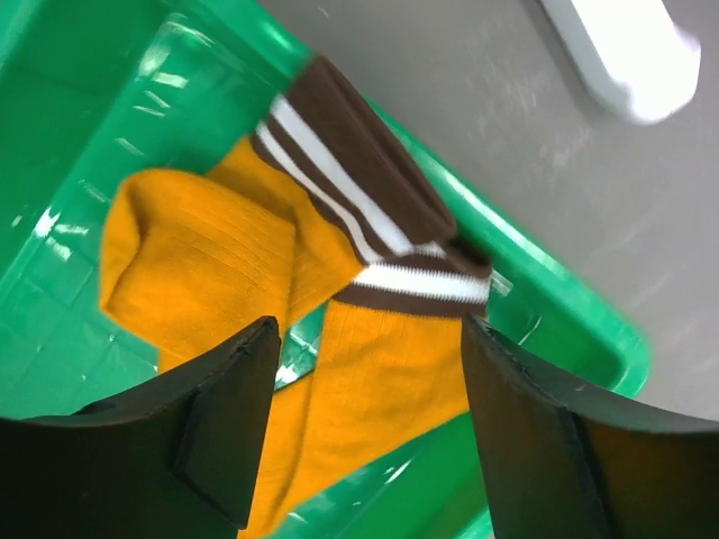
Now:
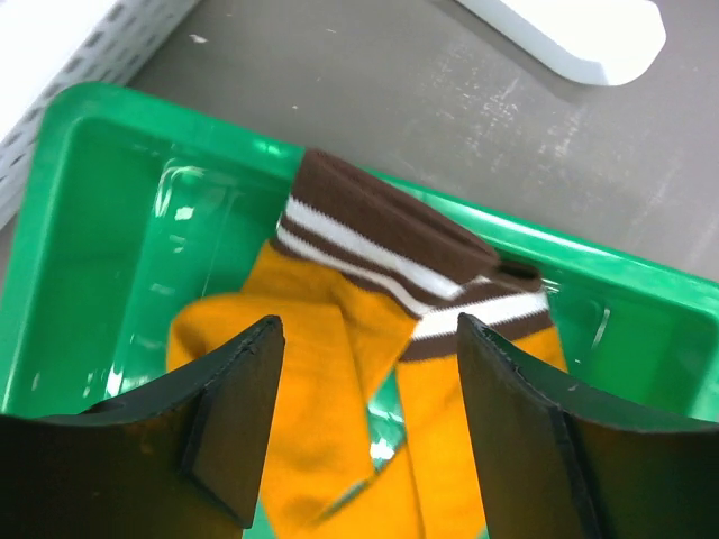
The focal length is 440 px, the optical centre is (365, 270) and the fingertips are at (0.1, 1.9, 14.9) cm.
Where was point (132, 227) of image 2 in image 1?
[114, 68]
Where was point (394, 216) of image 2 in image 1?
[375, 153]
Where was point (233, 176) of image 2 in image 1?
[238, 58]
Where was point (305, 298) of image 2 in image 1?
[265, 204]
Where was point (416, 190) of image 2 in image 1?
[406, 137]
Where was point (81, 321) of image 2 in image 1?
[27, 146]
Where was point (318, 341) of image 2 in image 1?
[263, 251]
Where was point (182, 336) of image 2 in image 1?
[132, 196]
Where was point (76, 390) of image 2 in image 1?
[8, 217]
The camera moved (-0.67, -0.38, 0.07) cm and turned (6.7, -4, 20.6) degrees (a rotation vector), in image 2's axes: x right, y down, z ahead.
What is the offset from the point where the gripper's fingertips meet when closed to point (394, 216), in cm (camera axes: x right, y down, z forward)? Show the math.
In image 1: (375, 153)
Lens distortion: small
Corrected for the turn = (375, 153) rotated by (-6.7, 4, -20.6) degrees = (373, 204)
Parallax in x = 373 - 394 = -21 px
Pixels from centre = 373 - 365 = 8 px
Depth = (focal length * move right - pixels from centre * move ahead) / parallax = (440 * (-0.67) - 8 * 0.07) / (-21) = (-294.8 - 0.56) / (-21) = -295.36 / (-21) = 14.1 cm
Right of the camera = (x - centre x) * depth / focal length = (394 - 365) * 14.1 / 440 = 0.9 cm
Down from the camera = (y - centre y) * depth / focal length = (216 - 270) * 14.1 / 440 = -1.7 cm
Offset = (right, down, depth) - fingertips = (0.9, -1.7, 14.1) - (0.1, 1.9, 14.9) = (0.8, -3.6, -0.8) cm
Between the fingers? no
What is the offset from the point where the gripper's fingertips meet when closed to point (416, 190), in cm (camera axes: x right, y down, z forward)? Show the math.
In image 1: (406, 137)
Lens distortion: small
Corrected for the turn = (406, 137) rotated by (-6.7, 4, -20.6) degrees = (396, 179)
Parallax in x = 396 - 416 = -20 px
Pixels from centre = 396 - 365 = 31 px
Depth = (focal length * move right - pixels from centre * move ahead) / parallax = (440 * (-0.67) - 31 * 0.07) / (-20) = (-294.8 - 2.17) / (-20) = -296.97 / (-20) = 14.8 cm
Right of the camera = (x - centre x) * depth / focal length = (416 - 365) * 14.8 / 440 = 1.7 cm
Down from the camera = (y - centre y) * depth / focal length = (190 - 270) * 14.8 / 440 = -2.7 cm
Offset = (right, down, depth) - fingertips = (1.7, -2.7, 14.8) - (0.1, 1.9, 14.9) = (1.6, -4.6, -0.1) cm
Between the fingers? no
